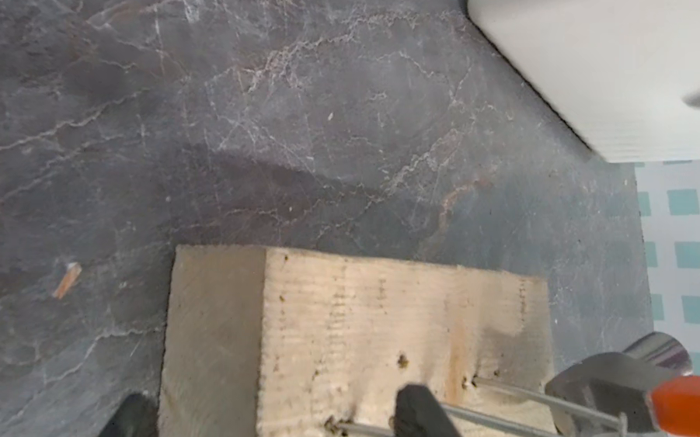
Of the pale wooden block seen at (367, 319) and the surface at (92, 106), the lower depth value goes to the surface at (92, 106).
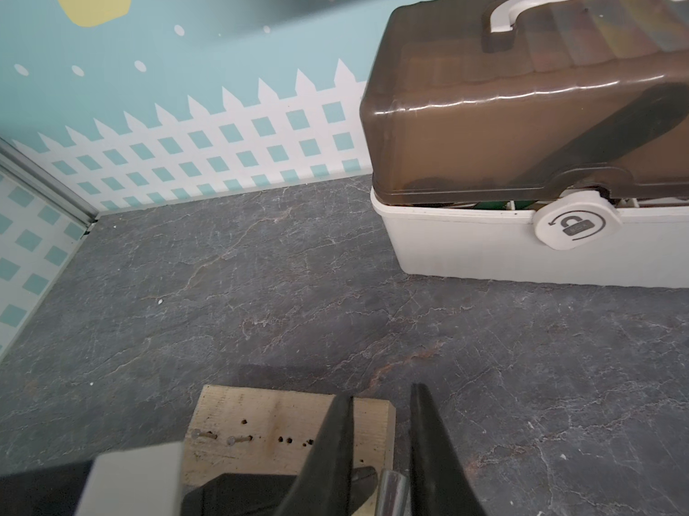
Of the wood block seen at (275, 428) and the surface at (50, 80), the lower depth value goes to the wood block seen at (275, 428).
